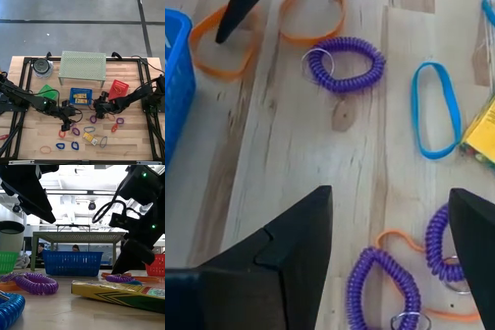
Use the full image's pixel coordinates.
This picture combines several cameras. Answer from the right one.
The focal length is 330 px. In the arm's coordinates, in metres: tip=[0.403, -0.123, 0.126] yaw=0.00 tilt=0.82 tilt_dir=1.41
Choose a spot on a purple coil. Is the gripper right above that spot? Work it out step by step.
Purple coil: at (384, 289)
Spot straight below the gripper: (348, 255)
Gap right in the image: about 0.023 m
Gap up in the image: about -0.020 m
Image right, in the arm's axes = (cos(yaw), sin(yaw)) = (cos(0.00), sin(0.00)) = (1.000, 0.000)
Image up, in the arm's axes = (-sin(yaw), cos(yaw)) = (0.000, 1.000)
Move = gap right * image right + gap up * image up = 0.023 * (1.000, 0.000) + (-0.020) * (0.000, 1.000) = (0.023, -0.020) m
Target = tip + move = (0.403, -0.123) + (0.023, -0.020) = (0.426, -0.143) m
Length of the move = sqrt(0.023^2 + (-0.020)^2) = 0.030 m
Lined up (within 0.02 m)? 0.030 >= 0.02, so no
